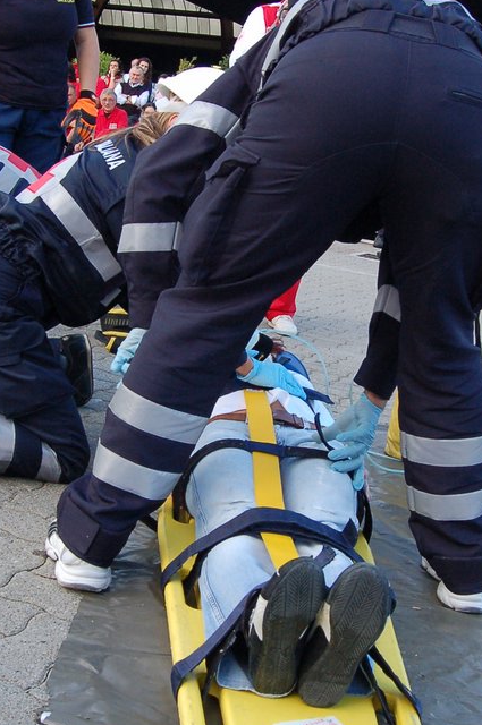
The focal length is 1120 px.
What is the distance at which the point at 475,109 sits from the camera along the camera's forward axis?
2.50 m

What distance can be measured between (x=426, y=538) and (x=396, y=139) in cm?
117

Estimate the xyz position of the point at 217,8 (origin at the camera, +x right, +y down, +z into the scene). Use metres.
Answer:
(-0.61, -9.06, 28.59)

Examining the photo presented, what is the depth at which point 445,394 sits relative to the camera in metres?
2.88

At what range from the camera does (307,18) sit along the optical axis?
8.50ft

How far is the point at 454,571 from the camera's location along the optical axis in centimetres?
303

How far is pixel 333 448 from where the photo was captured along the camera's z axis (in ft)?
9.88

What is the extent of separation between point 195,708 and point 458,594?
110cm

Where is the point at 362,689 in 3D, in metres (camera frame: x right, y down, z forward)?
(0.26, 0.69, 2.34)

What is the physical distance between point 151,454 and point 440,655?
2.90 ft

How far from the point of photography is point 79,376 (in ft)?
14.6

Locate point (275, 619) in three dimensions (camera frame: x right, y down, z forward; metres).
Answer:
(0.07, 0.49, 2.14)

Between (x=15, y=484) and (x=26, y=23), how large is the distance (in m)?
2.20

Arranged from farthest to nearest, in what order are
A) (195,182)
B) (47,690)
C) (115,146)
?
(115,146)
(195,182)
(47,690)

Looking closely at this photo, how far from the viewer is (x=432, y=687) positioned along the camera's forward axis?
2.61 m

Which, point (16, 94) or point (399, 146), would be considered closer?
point (399, 146)

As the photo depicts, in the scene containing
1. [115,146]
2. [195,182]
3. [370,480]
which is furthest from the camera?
[370,480]

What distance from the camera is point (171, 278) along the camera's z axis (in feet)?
9.77

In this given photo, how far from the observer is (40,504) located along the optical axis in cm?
344

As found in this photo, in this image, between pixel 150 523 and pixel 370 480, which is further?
pixel 370 480

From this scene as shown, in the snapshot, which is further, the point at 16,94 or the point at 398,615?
the point at 16,94

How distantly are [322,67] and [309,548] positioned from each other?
1089 mm

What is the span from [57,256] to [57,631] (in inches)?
50.4
